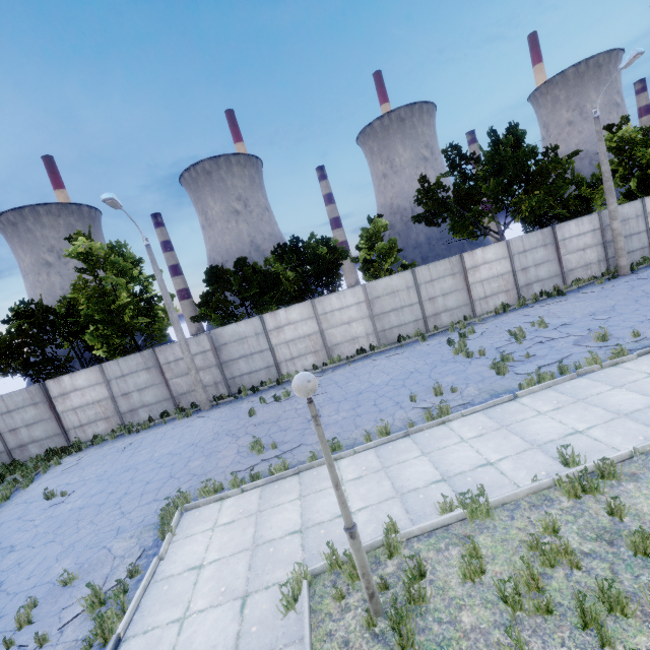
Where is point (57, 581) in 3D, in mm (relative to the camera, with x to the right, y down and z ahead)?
(-5758, 5517, 6992)

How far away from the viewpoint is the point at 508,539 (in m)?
4.87

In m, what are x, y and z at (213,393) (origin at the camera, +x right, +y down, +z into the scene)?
(-6.05, 3.73, 17.67)

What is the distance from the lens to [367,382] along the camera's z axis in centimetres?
1348

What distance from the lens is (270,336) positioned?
58.1 ft

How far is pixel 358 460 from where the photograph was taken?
8.09 metres

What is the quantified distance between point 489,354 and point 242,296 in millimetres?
13950

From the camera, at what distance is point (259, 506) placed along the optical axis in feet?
24.5

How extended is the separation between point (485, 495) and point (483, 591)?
181cm

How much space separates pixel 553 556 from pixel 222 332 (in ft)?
52.0

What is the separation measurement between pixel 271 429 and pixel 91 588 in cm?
631

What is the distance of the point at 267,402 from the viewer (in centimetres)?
1451

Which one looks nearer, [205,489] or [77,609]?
[77,609]

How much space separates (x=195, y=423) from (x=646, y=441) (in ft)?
49.5

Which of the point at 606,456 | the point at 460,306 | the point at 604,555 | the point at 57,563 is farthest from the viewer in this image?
the point at 460,306

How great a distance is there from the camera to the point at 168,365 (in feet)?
56.2

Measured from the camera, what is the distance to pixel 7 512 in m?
11.4

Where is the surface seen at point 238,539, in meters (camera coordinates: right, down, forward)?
(-1.76, 4.36, 6.59)

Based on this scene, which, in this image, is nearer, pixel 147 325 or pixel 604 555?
pixel 604 555

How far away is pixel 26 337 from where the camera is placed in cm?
1872

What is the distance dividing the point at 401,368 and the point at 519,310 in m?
8.41

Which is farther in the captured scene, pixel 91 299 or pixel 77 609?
pixel 91 299

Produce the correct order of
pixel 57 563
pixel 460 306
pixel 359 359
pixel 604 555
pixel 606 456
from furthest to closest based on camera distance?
pixel 460 306 > pixel 359 359 > pixel 57 563 > pixel 606 456 > pixel 604 555
